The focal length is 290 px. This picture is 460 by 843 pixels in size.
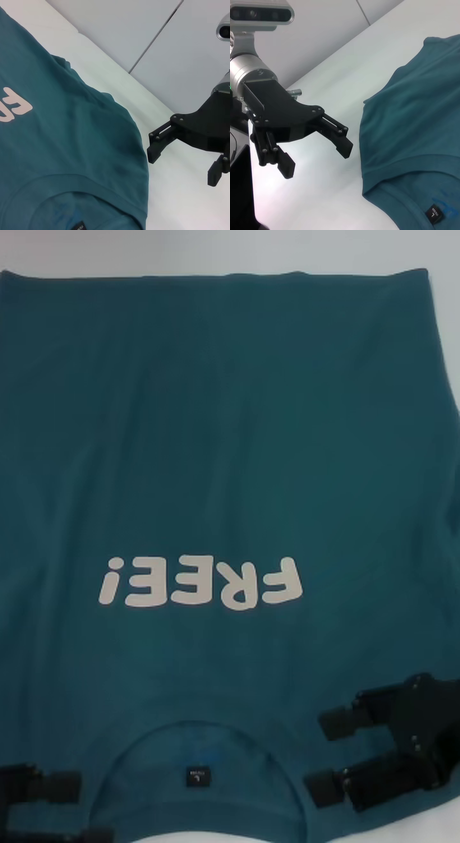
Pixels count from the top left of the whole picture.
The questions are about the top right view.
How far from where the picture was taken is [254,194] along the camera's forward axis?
49.9 cm

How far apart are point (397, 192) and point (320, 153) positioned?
0.587 ft

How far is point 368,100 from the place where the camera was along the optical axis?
50.4 cm

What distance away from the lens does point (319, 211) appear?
0.39 metres

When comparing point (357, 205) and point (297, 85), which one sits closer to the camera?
point (357, 205)

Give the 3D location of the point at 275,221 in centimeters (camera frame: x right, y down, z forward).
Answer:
(-10.0, 15.2, 41.8)

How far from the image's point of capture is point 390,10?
2.773ft

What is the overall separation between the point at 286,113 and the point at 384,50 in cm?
38.4

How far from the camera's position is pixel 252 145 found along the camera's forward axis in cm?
63.2

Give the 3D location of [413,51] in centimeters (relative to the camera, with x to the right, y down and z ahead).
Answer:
(13.3, -12.2, 56.6)

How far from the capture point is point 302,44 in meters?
0.82

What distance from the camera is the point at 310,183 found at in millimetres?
438

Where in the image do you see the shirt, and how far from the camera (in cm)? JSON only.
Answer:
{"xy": [428, 124], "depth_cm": 38.6}

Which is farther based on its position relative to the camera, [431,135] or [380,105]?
[380,105]

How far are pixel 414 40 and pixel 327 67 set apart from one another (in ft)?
0.81

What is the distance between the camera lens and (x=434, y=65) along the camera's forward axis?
0.47 metres

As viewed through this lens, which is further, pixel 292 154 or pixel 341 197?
pixel 292 154

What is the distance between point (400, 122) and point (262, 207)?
252 millimetres
